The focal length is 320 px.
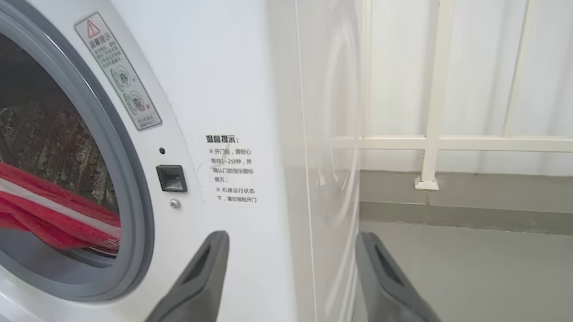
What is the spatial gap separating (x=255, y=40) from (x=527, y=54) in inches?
45.86

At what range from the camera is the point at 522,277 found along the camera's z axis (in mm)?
758

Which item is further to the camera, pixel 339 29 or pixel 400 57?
pixel 400 57

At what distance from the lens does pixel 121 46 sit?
8.88 inches

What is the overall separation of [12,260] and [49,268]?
0.046 meters

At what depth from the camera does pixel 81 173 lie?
63.8cm

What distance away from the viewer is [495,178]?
3.808 ft

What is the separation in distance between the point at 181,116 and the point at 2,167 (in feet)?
0.854

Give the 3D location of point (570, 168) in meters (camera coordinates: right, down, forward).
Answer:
(0.990, 0.024, 1.114)

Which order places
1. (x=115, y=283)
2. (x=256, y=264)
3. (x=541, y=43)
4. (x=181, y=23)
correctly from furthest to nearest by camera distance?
1. (x=541, y=43)
2. (x=115, y=283)
3. (x=256, y=264)
4. (x=181, y=23)

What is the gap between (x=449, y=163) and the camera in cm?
124.0

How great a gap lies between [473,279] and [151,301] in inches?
30.60

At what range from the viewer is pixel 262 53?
182 mm

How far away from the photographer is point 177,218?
0.865 feet

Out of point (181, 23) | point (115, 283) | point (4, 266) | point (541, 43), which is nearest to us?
point (181, 23)

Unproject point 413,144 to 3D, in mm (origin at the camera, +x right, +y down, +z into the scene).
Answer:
(437, -54, 1135)

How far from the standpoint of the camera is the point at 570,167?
3.651 ft

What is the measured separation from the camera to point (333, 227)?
0.367m

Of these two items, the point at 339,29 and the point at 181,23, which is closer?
the point at 181,23

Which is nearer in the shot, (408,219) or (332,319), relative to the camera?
(332,319)

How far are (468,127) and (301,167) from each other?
1134mm

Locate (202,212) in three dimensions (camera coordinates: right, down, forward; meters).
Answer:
(-0.067, 0.041, 0.252)

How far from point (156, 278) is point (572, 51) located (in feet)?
4.289
